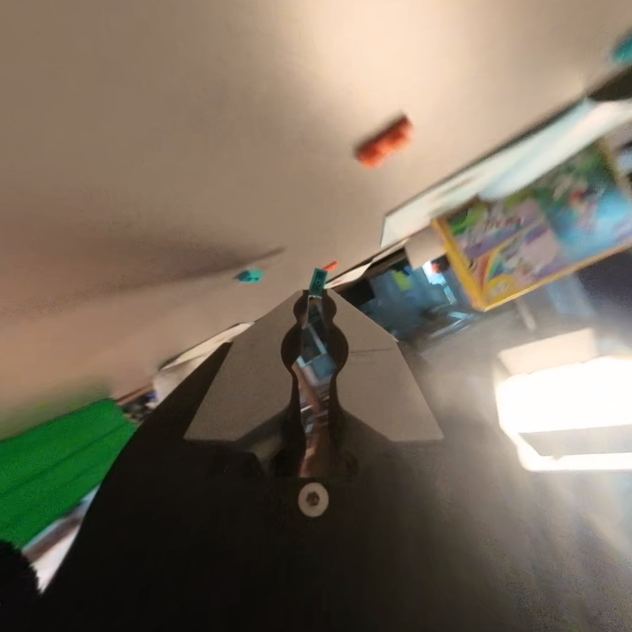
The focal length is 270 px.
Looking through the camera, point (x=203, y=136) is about 0.05 metres away.
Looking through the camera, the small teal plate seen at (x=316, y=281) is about 0.15 metres away.
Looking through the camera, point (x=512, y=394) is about 0.64 metres away.
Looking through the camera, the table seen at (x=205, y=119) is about 0.05 metres away.
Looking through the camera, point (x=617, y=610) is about 1.76 metres away.
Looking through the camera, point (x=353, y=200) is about 0.13 metres away.
